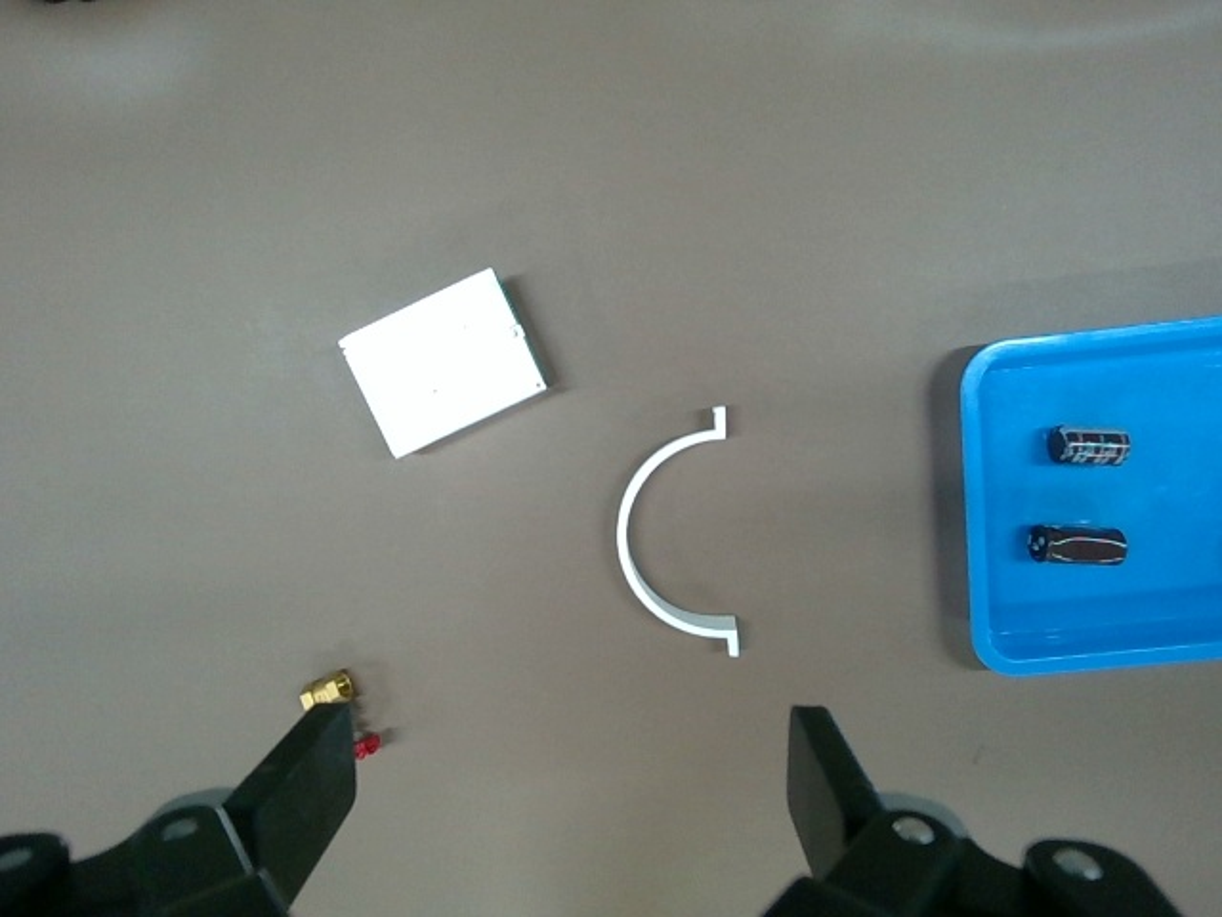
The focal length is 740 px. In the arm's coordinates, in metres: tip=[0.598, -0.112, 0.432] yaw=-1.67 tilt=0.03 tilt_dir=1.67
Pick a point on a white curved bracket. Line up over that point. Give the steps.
White curved bracket: at (707, 625)
Spot straight below the gripper: (621, 496)
Offset right in the picture ≈ 0.067 m
Offset up in the picture ≈ -0.107 m
Picture right, in the arm's axes = (cos(yaw), sin(yaw)) = (cos(-1.67), sin(-1.67)) = (-0.099, -0.995)
Picture up, in the arm's axes = (-sin(yaw), cos(yaw)) = (0.995, -0.099)
Move = offset right * picture right + offset up * picture up = 0.067 * (-0.099, -0.995) + (-0.107) * (0.995, -0.099) = (-0.113, -0.056) m
Target = tip + move = (0.598, -0.112) + (-0.113, -0.056) = (0.485, -0.168) m
Length of the move = sqrt((-0.113)^2 + (-0.056)^2) = 0.126 m
Lined up before the move (within 0.02 m)? 0.126 >= 0.02, so no
